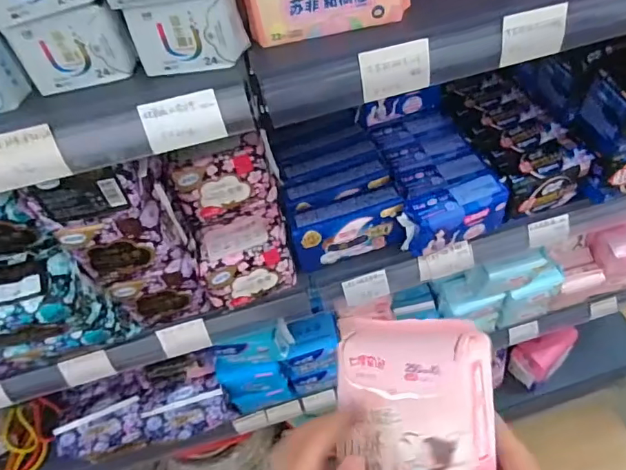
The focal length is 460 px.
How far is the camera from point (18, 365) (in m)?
0.680

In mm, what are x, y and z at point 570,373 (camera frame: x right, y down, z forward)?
(816, 439, 1394)

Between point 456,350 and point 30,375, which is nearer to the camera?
point 456,350

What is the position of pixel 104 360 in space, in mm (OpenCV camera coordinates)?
(-304, 184, 710)

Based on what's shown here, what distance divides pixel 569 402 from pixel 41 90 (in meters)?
1.568

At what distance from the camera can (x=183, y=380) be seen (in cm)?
86.8

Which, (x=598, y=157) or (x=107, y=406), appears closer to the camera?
(x=598, y=157)

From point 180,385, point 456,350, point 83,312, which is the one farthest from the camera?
point 180,385

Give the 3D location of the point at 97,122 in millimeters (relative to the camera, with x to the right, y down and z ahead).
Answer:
(-204, -108, 457)

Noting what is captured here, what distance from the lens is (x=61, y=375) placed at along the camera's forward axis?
0.709m

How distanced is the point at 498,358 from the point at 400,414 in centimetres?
102.0

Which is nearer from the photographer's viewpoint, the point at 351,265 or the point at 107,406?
the point at 351,265

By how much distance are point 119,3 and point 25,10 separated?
3.11 inches

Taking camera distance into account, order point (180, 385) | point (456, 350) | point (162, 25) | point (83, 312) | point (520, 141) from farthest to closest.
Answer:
1. point (180, 385)
2. point (520, 141)
3. point (83, 312)
4. point (162, 25)
5. point (456, 350)

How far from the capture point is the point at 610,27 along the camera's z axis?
530mm

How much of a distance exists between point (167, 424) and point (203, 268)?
378 millimetres

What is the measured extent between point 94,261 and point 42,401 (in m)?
0.638

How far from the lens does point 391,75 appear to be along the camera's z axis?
0.445 m

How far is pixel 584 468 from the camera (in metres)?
1.335

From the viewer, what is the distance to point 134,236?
559 mm

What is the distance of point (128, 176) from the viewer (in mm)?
508

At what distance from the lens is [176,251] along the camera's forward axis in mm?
616

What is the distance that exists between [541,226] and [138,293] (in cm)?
61.5
